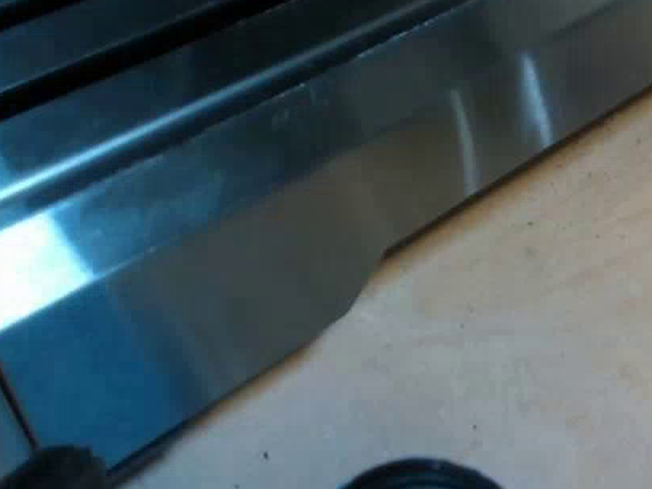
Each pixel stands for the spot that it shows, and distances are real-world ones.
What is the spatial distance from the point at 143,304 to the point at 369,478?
0.167ft

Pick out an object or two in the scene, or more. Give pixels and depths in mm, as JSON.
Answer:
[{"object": "counter", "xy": [617, 288], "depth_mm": 203}, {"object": "espresso machine", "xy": [170, 80], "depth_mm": 145}]

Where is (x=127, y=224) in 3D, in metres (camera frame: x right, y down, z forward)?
(-0.027, -0.003, 0.132)

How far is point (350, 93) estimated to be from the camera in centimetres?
15.2

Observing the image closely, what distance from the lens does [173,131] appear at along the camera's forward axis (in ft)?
0.459

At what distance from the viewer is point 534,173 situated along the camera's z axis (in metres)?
0.221

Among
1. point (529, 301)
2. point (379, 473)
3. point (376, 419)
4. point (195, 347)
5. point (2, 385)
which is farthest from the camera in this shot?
point (529, 301)

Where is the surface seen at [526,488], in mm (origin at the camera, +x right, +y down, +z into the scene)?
(36, 44, 173)

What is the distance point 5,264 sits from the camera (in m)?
0.124

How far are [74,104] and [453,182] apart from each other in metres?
0.067

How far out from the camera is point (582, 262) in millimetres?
206

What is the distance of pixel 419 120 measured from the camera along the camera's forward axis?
15.7cm

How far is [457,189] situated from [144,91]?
2.35 inches

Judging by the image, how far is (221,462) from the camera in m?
0.169

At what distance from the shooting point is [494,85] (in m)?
0.166

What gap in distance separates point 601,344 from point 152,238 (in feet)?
0.335

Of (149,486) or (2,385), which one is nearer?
(2,385)

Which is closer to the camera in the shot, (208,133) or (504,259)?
(208,133)
